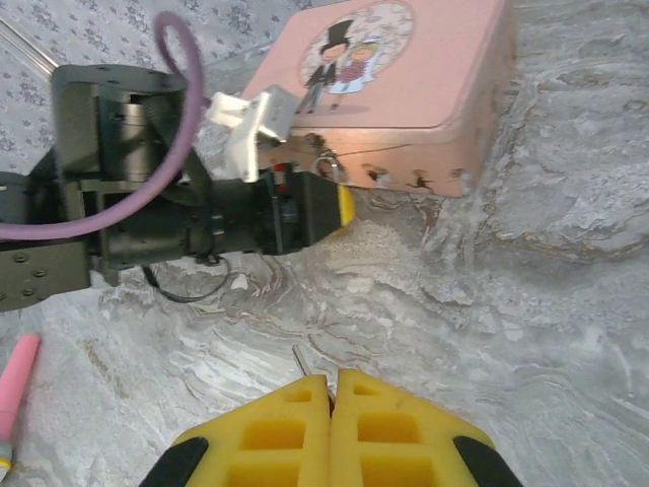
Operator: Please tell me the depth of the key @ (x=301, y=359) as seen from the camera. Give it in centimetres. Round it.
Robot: Approximately 33 cm
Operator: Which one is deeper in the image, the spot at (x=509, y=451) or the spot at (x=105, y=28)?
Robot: The spot at (x=105, y=28)
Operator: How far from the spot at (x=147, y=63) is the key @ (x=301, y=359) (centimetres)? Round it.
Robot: Approximately 69 cm
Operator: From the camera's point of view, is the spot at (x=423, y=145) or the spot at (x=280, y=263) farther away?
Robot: The spot at (x=280, y=263)
